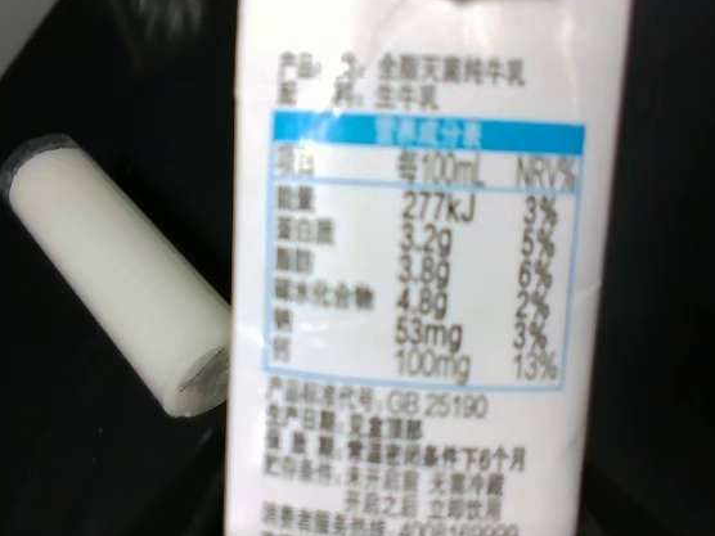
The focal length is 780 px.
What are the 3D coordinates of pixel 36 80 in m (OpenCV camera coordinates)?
(-0.200, -0.117, 0.491)

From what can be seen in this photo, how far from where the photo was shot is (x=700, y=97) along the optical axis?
331 millimetres

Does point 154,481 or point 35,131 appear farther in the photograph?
point 35,131

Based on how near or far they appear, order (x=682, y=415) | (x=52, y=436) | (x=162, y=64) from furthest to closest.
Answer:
(x=162, y=64) > (x=52, y=436) > (x=682, y=415)

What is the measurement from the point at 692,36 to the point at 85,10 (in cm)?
36.4

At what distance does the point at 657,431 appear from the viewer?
0.31m

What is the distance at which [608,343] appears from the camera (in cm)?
33.1

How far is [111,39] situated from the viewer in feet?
1.60

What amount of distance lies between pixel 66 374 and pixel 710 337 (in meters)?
0.30

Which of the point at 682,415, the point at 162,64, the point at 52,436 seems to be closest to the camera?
the point at 682,415

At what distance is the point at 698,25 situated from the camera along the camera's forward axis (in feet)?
1.11

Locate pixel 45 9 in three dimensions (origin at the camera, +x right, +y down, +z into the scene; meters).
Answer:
(-0.203, -0.168, 0.514)

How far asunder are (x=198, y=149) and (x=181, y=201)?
0.106 feet

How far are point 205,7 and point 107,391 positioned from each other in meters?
0.24

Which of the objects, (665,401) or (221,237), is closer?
(665,401)

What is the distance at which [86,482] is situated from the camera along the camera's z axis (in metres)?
0.37

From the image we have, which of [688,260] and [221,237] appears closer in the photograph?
[688,260]

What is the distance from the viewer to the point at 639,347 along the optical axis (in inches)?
12.79

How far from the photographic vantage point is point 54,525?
365 millimetres

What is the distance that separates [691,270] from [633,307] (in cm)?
2.7

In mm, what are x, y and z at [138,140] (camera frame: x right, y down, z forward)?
(-126, -73, 449)

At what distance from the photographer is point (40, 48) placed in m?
0.50
